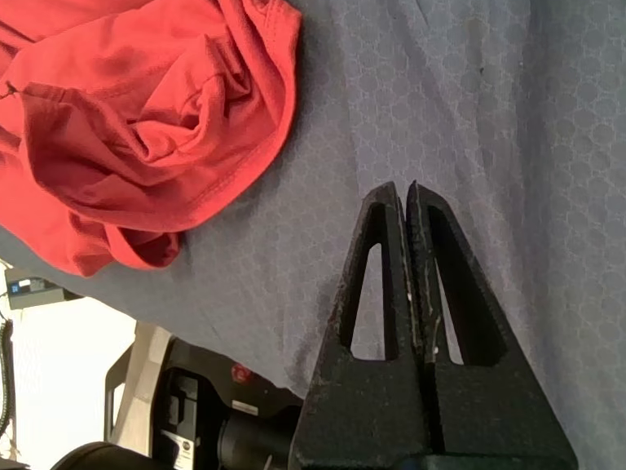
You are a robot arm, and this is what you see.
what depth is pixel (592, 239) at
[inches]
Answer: Roughly 7.0in
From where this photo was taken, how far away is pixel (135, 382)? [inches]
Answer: Roughly 31.2in
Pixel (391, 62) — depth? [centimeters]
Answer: Roughly 20.3cm
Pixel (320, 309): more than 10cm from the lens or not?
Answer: Yes
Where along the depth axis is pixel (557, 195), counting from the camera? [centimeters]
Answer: Roughly 18.3cm
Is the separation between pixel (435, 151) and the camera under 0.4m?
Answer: Yes
